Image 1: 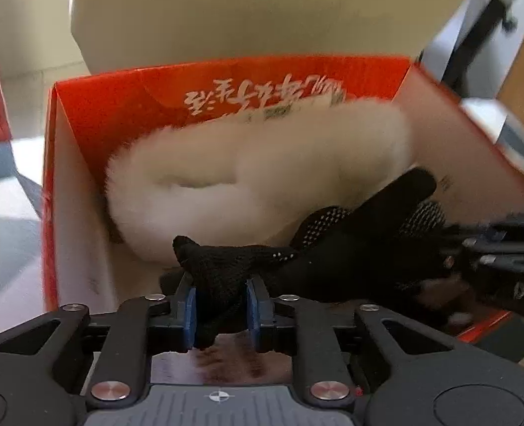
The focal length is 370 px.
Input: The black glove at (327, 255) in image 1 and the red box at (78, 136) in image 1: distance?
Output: About 18.6 cm.
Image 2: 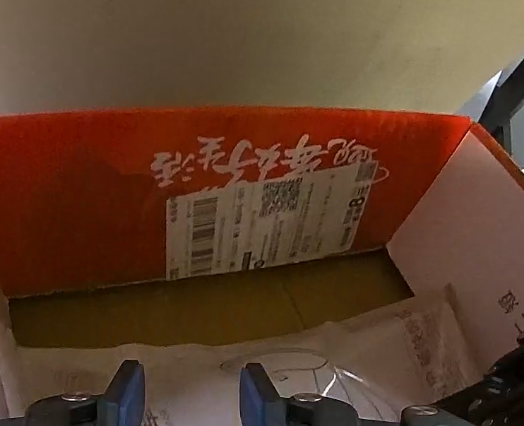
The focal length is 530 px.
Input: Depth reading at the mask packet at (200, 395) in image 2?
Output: About 24.7 cm.
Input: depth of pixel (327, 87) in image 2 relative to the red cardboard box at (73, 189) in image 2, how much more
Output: About 11.7 cm.
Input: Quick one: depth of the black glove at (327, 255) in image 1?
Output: About 18.3 cm.
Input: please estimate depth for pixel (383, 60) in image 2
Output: About 33.8 cm.
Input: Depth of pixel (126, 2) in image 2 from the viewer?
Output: About 25.9 cm.
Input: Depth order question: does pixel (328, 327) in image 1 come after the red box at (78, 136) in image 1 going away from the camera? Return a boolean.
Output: False
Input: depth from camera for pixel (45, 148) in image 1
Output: About 17.0 cm.
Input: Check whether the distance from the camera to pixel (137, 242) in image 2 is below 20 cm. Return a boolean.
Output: False
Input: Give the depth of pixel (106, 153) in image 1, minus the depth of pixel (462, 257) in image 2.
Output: -6.7 cm.
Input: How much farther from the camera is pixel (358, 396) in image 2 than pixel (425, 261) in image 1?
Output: 6.3 cm.
